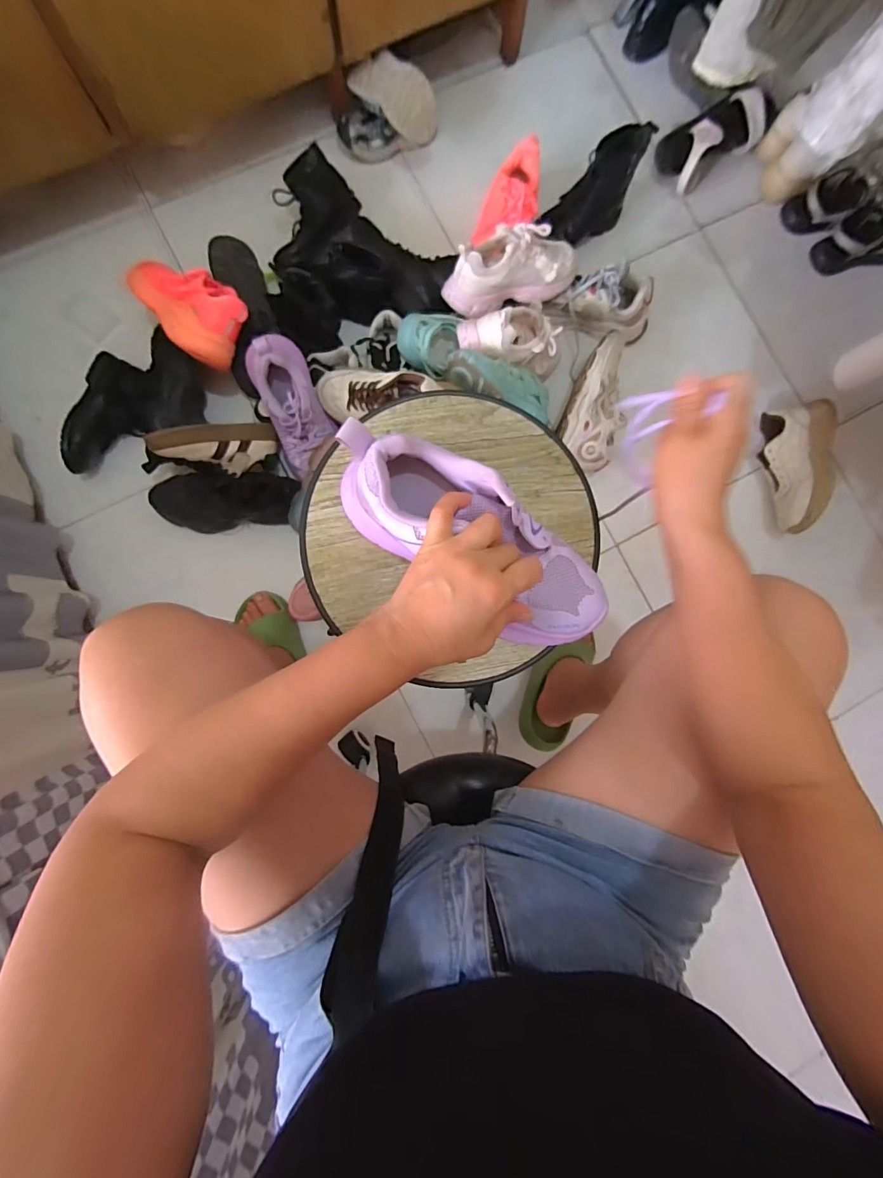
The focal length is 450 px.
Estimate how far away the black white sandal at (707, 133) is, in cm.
89.1
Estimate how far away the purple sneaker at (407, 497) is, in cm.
36.8
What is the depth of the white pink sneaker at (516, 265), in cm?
75.8
